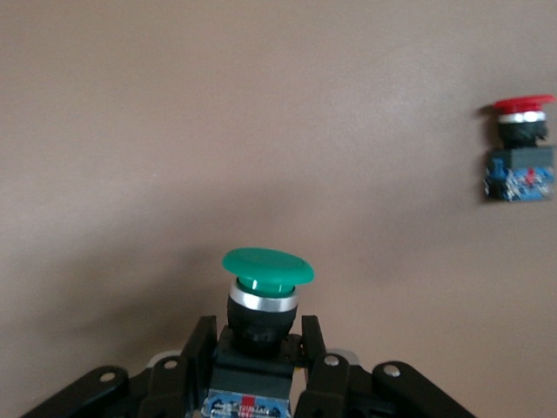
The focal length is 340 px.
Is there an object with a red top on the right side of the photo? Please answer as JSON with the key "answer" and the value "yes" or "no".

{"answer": "yes"}

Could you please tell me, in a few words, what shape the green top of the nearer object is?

Round, like a mushroom cap

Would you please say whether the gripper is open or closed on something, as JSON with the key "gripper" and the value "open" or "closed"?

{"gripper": "closed"}

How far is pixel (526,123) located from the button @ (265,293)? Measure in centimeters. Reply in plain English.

~24.0 cm

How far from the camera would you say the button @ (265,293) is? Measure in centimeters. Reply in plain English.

Approximately 13.3 cm.

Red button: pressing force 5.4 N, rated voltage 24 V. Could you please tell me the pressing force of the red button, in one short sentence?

The pressing force of the red button is 5.4 N.

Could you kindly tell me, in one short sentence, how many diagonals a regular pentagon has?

A regular pentagon has five diagonals.

